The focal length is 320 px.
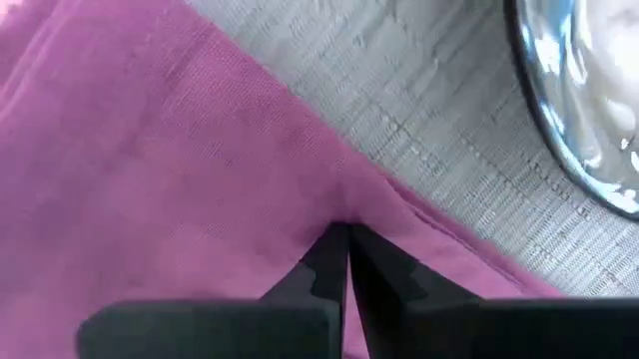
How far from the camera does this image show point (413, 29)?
97 mm

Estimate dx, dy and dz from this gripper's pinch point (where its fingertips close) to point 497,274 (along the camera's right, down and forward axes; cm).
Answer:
(5.2, 1.4, 0.4)

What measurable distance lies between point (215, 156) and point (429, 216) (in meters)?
0.074

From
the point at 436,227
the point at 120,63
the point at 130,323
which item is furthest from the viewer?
the point at 436,227

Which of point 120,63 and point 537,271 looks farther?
point 537,271

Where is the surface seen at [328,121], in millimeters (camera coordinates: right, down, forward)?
(2, -19, 100)

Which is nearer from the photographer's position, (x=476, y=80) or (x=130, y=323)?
(x=130, y=323)

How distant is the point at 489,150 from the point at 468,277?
4.6 centimetres

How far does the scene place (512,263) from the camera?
0.400 feet

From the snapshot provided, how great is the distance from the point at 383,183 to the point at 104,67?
0.089 meters

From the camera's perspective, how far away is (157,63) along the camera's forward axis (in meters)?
0.091

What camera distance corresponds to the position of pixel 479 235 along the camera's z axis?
0.121 metres

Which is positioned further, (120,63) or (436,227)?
(436,227)

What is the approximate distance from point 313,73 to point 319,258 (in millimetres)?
53

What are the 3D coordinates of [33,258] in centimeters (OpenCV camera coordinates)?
(-8.9, 2.3, 9.8)

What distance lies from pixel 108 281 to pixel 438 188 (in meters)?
0.114

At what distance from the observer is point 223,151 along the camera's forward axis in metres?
0.099

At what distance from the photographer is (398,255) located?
0.078 meters

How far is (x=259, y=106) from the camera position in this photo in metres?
0.096

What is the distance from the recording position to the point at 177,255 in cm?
10.3

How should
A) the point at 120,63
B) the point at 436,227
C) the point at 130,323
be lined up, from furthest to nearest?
the point at 436,227
the point at 120,63
the point at 130,323

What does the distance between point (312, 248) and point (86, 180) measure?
72 millimetres

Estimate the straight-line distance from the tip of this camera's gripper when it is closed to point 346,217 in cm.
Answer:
0.8

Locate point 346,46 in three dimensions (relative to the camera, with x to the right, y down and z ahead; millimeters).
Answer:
(7, -40, 94)

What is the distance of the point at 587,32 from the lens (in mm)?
104

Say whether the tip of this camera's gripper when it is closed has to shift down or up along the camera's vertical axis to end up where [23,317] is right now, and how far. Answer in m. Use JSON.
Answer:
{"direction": "down", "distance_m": 0.023}

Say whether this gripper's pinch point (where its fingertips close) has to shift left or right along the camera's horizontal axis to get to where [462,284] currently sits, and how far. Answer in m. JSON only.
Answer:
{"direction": "right", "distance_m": 0.038}
